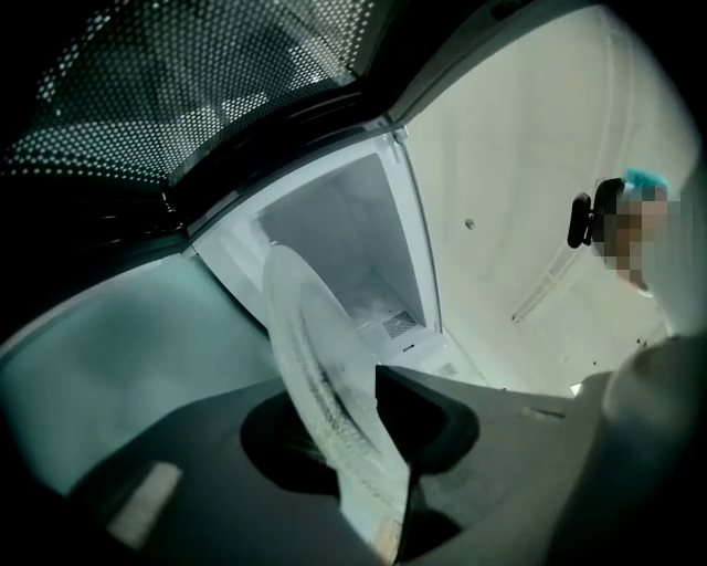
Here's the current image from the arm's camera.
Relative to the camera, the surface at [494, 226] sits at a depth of 2.189 m.
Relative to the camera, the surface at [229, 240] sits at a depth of 0.138 m.
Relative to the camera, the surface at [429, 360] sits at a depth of 0.289 m.
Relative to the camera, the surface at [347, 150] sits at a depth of 0.127 m.
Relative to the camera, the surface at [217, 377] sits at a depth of 0.104 m.
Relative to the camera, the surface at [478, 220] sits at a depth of 2.407 m.
